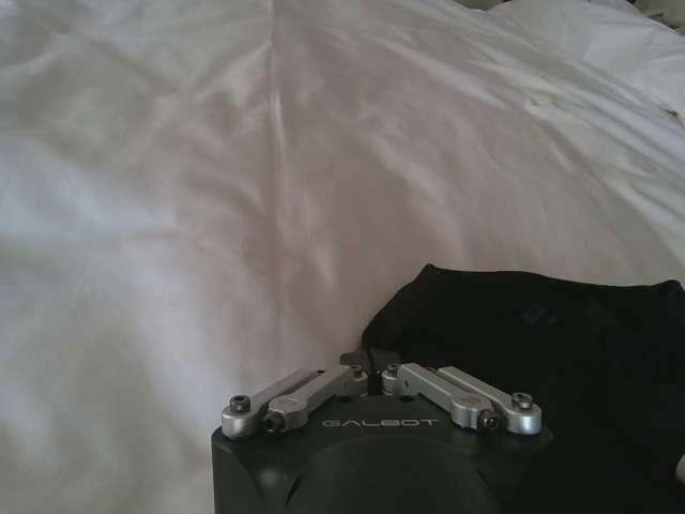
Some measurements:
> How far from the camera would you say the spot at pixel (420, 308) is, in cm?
22.2 centimeters
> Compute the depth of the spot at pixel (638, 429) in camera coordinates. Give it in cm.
21.2 centimeters
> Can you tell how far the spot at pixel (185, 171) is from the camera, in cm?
27.0 centimeters
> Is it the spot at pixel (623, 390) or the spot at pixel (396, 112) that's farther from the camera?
the spot at pixel (396, 112)
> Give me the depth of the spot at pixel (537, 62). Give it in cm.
75.7 centimeters
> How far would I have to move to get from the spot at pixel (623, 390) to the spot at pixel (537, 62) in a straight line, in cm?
70.7 centimeters
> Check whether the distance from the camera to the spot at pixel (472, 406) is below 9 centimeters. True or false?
false
